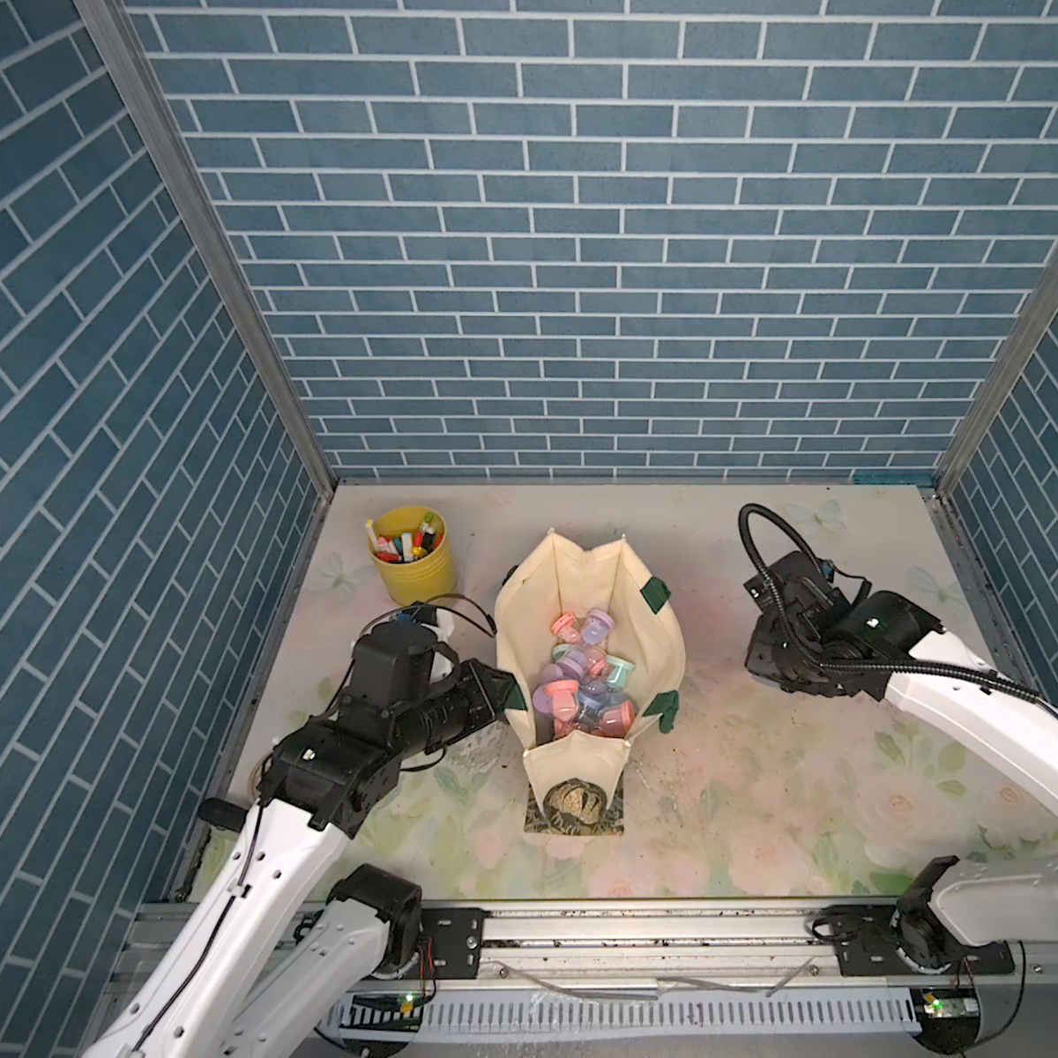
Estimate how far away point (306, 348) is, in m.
1.049
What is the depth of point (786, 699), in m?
0.955
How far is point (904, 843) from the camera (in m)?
0.833
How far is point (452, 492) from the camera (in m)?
1.228
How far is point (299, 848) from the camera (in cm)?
46.0
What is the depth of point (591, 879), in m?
0.800
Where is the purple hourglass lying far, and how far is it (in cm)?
(594, 623), 95.0 cm
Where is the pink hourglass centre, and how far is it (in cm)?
(563, 623), 97.1 cm
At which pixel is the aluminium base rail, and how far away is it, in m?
(561, 979), 0.736 m
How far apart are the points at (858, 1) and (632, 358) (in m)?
0.517
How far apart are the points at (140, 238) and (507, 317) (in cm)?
46.6
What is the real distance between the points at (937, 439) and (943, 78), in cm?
60.7
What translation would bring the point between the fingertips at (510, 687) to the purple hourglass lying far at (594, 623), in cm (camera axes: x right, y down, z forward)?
9.1, -4.7, 20.3
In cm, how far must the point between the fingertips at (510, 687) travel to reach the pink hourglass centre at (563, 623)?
23.3
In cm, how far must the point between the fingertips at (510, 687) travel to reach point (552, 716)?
9.5
